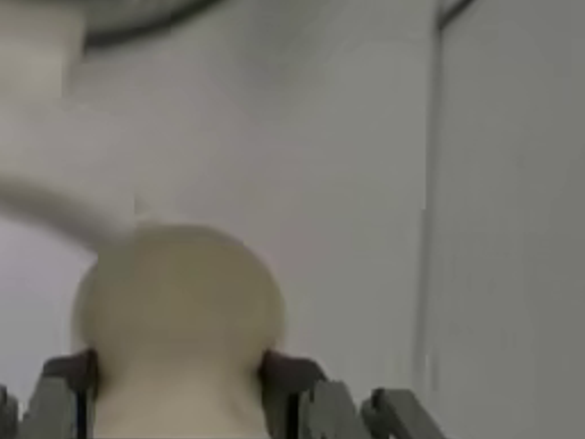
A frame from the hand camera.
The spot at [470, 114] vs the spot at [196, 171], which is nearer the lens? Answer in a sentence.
Comparing the spot at [470, 114] and the spot at [196, 171], the smaller distance from the camera belongs to the spot at [196, 171].
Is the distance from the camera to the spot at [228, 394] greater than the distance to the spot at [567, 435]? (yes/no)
no
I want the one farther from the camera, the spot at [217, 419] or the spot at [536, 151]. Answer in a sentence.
Between the spot at [217, 419] and the spot at [536, 151], the more distant from the lens is the spot at [536, 151].
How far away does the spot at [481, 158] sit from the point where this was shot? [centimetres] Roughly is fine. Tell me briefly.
The spot at [481, 158] is at a depth of 60 centimetres.
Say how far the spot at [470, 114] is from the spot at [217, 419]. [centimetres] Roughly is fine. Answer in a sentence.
The segment joining the spot at [470, 114] and the spot at [217, 419] has a length of 43 centimetres.
